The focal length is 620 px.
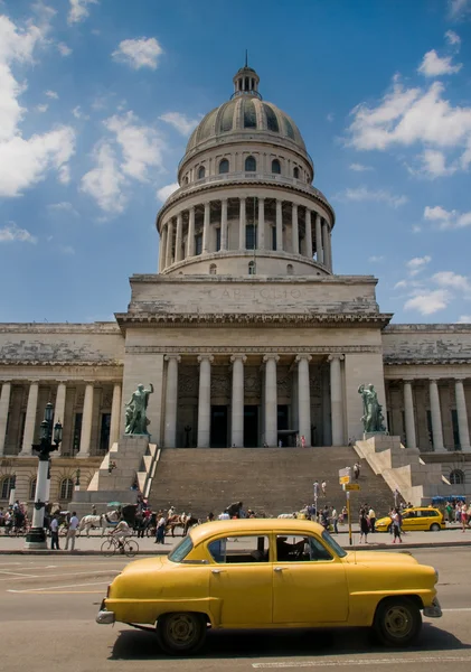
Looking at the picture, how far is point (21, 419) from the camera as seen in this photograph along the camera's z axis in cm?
5228

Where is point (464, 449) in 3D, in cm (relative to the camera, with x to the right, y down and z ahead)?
(1872, 927, 5062)

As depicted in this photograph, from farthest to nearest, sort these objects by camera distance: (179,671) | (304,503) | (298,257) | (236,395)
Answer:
1. (298,257)
2. (236,395)
3. (304,503)
4. (179,671)

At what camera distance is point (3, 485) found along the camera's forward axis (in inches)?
1928

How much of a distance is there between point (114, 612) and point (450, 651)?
4.07 metres

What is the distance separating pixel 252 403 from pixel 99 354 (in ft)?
45.2

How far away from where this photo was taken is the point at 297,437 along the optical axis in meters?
46.8

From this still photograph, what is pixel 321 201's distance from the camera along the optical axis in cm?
6762

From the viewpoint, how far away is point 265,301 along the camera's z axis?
49.3m

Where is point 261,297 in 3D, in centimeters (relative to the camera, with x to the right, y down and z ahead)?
(206, -308, 4953)

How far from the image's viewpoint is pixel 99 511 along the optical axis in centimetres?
3122

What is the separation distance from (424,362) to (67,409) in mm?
30544

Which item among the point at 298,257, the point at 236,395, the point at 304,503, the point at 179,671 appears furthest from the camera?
the point at 298,257

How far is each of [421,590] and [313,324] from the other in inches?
1579

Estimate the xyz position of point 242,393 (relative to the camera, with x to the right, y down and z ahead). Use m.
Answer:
(0.51, 4.35, 46.78)

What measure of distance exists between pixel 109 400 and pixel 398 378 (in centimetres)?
2475

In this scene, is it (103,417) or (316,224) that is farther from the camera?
(316,224)

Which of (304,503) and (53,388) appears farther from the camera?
(53,388)

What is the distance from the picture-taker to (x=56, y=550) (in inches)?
862

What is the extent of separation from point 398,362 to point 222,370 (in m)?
15.1

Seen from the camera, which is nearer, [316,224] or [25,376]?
[25,376]

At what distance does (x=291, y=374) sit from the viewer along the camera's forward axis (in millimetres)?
50844

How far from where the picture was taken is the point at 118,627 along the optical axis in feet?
29.5
